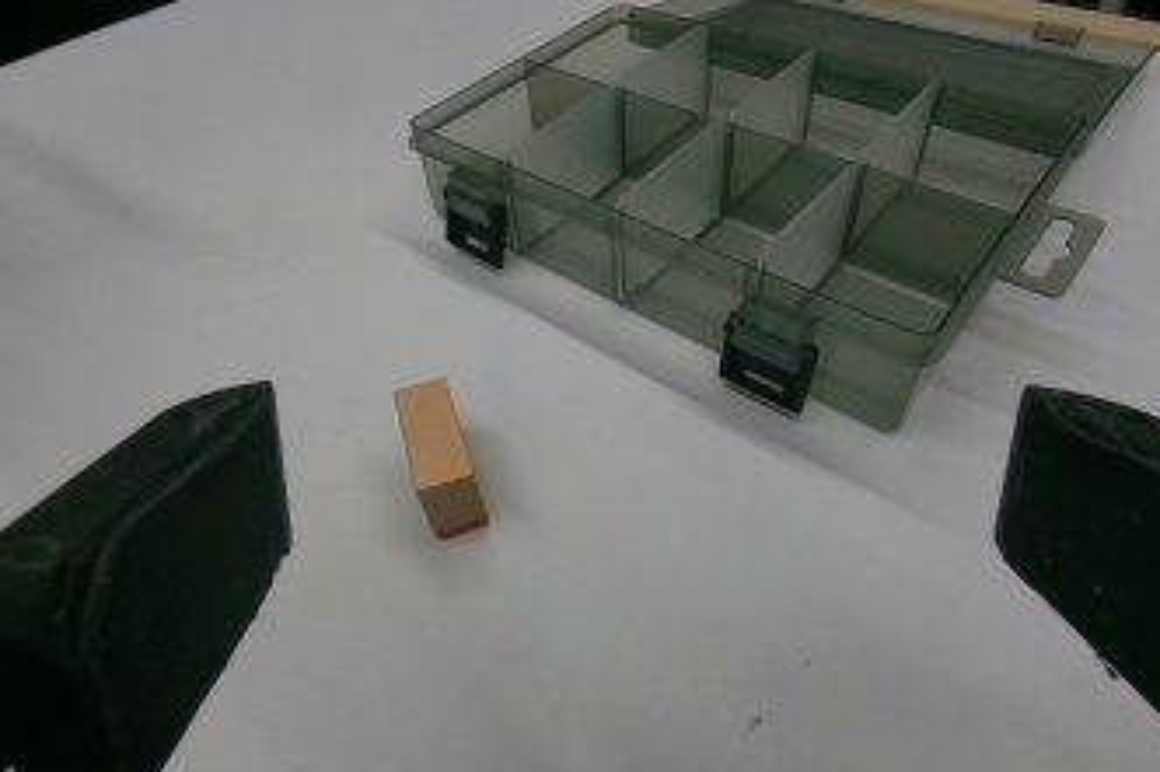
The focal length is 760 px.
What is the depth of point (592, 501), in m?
0.208
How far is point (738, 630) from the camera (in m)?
0.180
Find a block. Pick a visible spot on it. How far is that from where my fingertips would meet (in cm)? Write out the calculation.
Where the fingertips would meet: at (631, 406), depth ≈ 11.2 cm
Block: at (441, 459), depth ≈ 19.2 cm
Forward = object depth − fingertip depth = 19.2 − 11.2 = 8.0 cm
Right of the fingertips ≈ -4.1 cm
Down from the fingertips ≈ 1.8 cm
Straight-line distance = √(forward² + right² + down²) = √(8.0² + (-4.1)² + 1.8²) = 9.2 cm
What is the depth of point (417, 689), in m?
0.176
